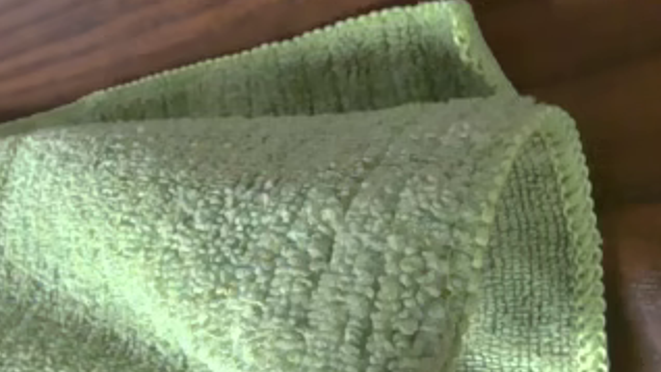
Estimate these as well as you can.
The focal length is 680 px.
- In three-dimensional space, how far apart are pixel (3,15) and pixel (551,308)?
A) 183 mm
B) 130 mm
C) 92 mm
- A
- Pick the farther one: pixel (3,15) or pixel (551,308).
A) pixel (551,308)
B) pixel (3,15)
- B
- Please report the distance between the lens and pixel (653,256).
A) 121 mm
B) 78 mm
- A
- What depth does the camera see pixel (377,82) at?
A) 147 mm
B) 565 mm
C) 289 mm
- A
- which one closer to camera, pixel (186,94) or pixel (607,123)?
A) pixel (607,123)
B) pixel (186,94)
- A
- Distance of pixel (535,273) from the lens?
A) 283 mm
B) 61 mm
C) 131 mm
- C
